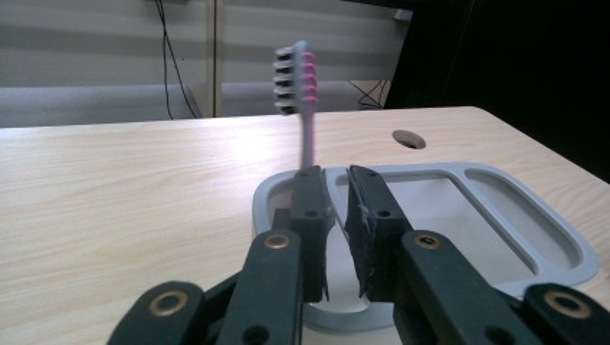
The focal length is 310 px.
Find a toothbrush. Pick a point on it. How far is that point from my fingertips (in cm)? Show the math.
Where the fingertips would meet: at (331, 193), depth ≈ 11.4 cm
Toothbrush: at (305, 108), depth ≈ 14.3 cm
Ahead = object depth - fingertip depth = 14.3 - 11.4 = 2.9 cm
Right of the fingertips ≈ -0.9 cm
Down from the fingertips ≈ -3.7 cm
Straight-line distance = √(ahead² + right² + down²) = √(2.9² + (-0.9)² + (-3.7)²) = 4.8 cm
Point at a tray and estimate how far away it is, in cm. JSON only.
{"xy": [561, 243], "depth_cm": 15.0}
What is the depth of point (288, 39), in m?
1.461
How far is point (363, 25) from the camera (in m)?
1.594
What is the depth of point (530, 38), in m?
1.131
